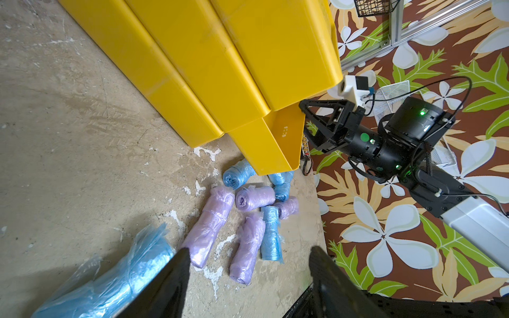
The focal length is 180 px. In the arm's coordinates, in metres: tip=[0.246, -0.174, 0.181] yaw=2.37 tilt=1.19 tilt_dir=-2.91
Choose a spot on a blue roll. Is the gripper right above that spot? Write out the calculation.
Blue roll: pixel (110, 281)
Going straight down, the gripper lands at: (137, 251)
Error right in the image ≈ -0.016 m
Error up in the image ≈ -0.021 m
Image right, in the arm's axes = (cos(yaw), sin(yaw)) = (cos(2.37), sin(2.37)) = (-0.717, 0.697)
Image up, in the arm's axes = (-sin(yaw), cos(yaw)) = (-0.697, -0.717)
Move = error right × image right + error up × image up = -0.016 × (-0.717, 0.697) + (-0.021) × (-0.697, -0.717) = (0.026, 0.004) m
Target = tip + move = (0.246, -0.174) + (0.026, 0.004) = (0.272, -0.170) m
Length of the move = √(0.026² + 0.004²) = 0.026 m
Lined up (within 0.02 m)? 0.026 ≥ 0.02, so no
